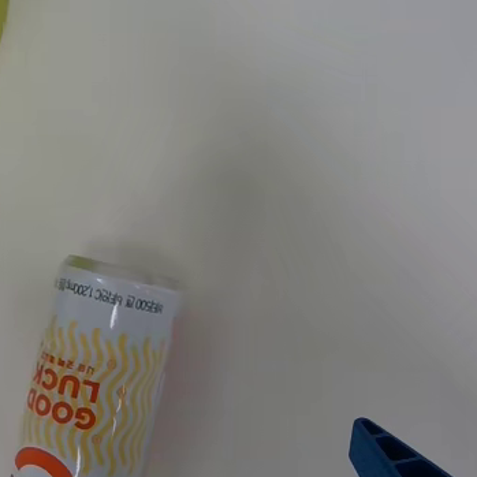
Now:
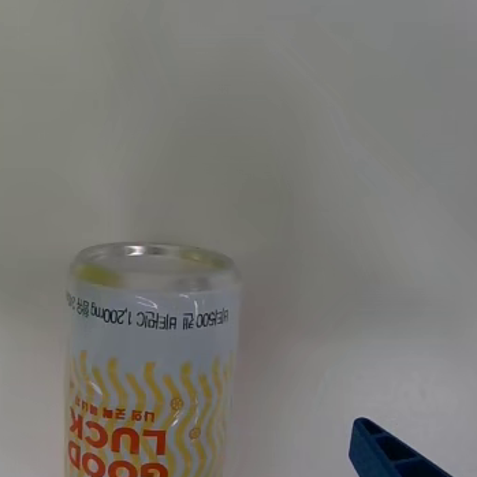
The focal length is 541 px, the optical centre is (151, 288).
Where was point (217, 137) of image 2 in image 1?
[187, 202]
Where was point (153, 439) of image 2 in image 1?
[90, 388]
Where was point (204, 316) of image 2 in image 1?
[142, 302]
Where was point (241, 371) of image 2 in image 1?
[177, 381]
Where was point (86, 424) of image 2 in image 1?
[45, 371]
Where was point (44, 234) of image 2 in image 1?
[53, 255]
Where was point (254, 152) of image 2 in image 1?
[210, 216]
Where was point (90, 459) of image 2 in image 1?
[41, 400]
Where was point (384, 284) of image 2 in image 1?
[292, 325]
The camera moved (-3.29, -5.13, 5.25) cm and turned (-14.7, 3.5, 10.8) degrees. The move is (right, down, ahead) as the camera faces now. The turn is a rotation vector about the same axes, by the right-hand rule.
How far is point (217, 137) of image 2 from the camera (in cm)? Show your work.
Same point in image 1: (187, 202)
Lens distortion: small
Corrected for the turn = (187, 202) rotated by (14.7, -3.5, -10.8) degrees = (124, 49)
Disparity in x = 124 - 217 = -93 px
Pixels from centre = 124 - 151 = -27 px
Depth = (focal length × move right - pixels from centre × move ahead) / disparity = (541 × (-3.29) - (-27) × 5.25) / (-93) = (-1779.89 - (-141.75)) / (-93) = -1638.14 / (-93) = 17.6 cm
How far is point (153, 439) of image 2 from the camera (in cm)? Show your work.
Same point in image 1: (90, 388)
Lens distortion: small
Corrected for the turn = (90, 388) rotated by (14.7, -3.5, -10.8) degrees = (64, 262)
Disparity in y = 262 - 439 = -177 px
Pixels from centre = 262 - 288 = -26 px
Depth = (focal length × move down - pixels from centre × move ahead) / disparity = (541 × (-5.13) - (-26) × 5.25) / (-177) = (-2775.33 - (-136.5)) / (-177) = -2638.83 / (-177) = 14.9 cm
